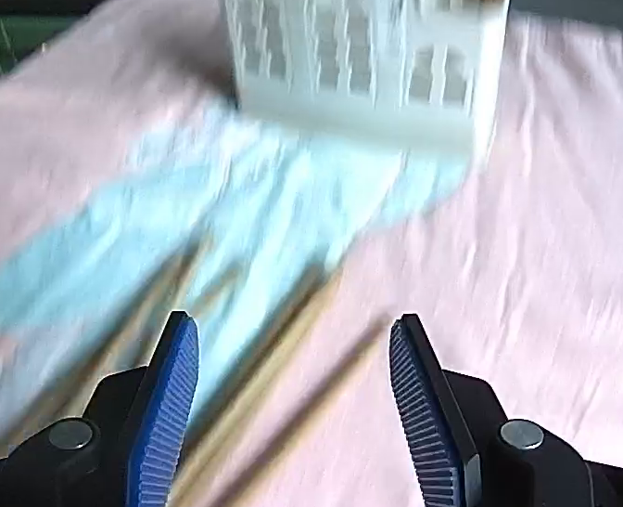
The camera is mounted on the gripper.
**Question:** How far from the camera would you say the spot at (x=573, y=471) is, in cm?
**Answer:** 7.1 centimeters

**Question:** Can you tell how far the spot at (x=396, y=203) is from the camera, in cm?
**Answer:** 35.2 centimeters

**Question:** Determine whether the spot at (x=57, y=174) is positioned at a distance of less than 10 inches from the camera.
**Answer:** no

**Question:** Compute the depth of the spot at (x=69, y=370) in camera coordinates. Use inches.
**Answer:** 11.2 inches

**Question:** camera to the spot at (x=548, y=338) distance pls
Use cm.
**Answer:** 27.4 centimeters

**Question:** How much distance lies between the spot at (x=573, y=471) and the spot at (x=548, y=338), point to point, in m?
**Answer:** 0.220 meters

